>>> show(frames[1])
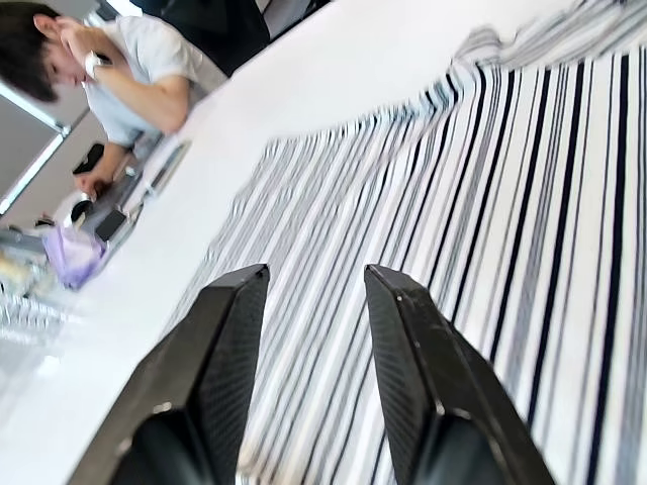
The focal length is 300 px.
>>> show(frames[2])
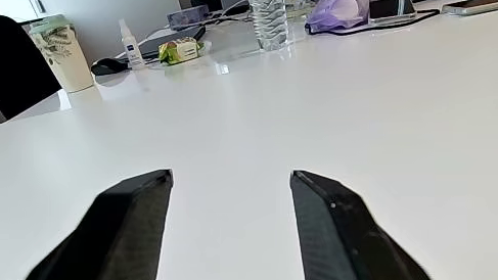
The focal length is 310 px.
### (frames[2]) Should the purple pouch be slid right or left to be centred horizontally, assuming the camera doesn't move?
left

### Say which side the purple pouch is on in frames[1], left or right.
left

